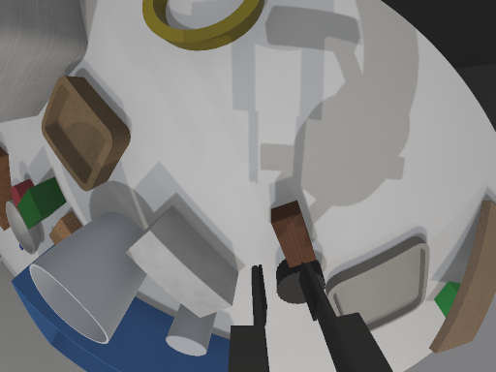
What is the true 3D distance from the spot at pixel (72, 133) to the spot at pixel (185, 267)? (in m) 0.186 metres
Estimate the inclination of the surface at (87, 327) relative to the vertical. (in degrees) 1 degree
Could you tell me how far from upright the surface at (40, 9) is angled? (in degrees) 0 degrees
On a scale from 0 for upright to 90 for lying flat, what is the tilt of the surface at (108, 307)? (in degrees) 1 degree
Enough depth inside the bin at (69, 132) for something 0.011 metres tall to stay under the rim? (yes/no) yes
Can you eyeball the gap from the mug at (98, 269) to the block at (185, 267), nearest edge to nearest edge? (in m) 0.008 metres
